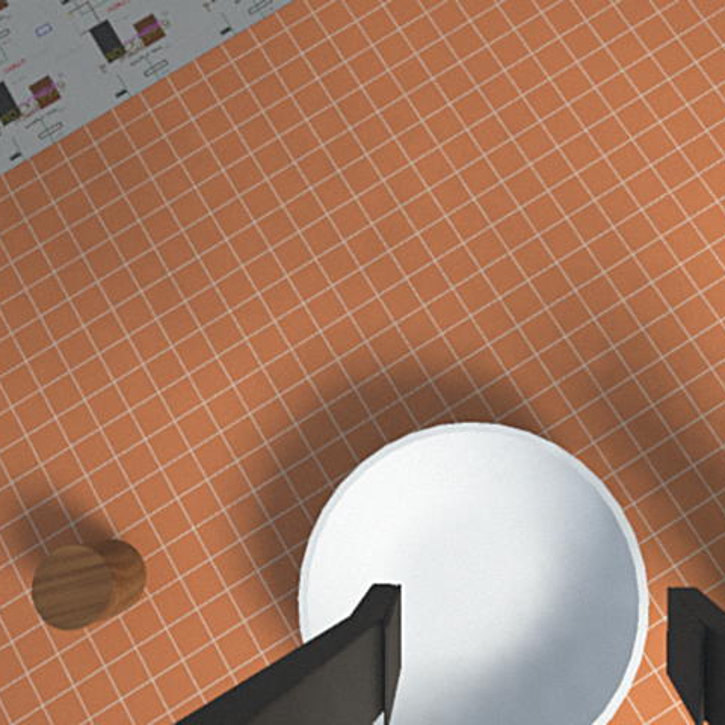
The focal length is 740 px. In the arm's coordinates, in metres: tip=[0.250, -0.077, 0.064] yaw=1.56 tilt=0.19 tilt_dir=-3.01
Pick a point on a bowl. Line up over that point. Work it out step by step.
Bowl: at (487, 577)
Where the gripper would land: (517, 565)
Error right in the picture ≈ -0.011 m
Error up in the picture ≈ -0.004 m
Picture right, in the arm's axes = (cos(yaw), sin(yaw)) = (cos(1.56), sin(1.56)) = (0.011, 1.000)
Picture up, in the arm's axes = (-sin(yaw), cos(yaw)) = (-1.000, 0.011)
Move = error right × picture right + error up × picture up = -0.011 × (0.011, 1.000) + (-0.004) × (-1.000, 0.011) = (0.004, -0.011) m
Target = tip + move = (0.250, -0.077) + (0.004, -0.011) = (0.254, -0.088) m
Length of the move = √(0.004² + (-0.011)²) = 0.012 m
Lined up to begin with (within 0.02 m)? 0.012 < 0.02, so yes
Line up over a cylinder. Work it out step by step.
Cylinder: at (88, 583)
Where the gripper would land: (517, 565)
Error right in the picture ≈ -0.151 m
Error up in the picture ≈ -0.006 m
Picture right, in the arm's axes = (cos(yaw), sin(yaw)) = (cos(1.56), sin(1.56)) = (0.011, 1.000)
Picture up, in the arm's axes = (-sin(yaw), cos(yaw)) = (-1.000, 0.011)
Move = error right × picture right + error up × picture up = -0.151 × (0.011, 1.000) + (-0.006) × (-1.000, 0.011) = (0.004, -0.151) m
Target = tip + move = (0.250, -0.077) + (0.004, -0.151) = (0.254, -0.228) m
Length of the move = √(0.004² + (-0.151)²) = 0.151 m
Lined up to begin with (within 0.02 m)? 0.151 ≥ 0.02, so no
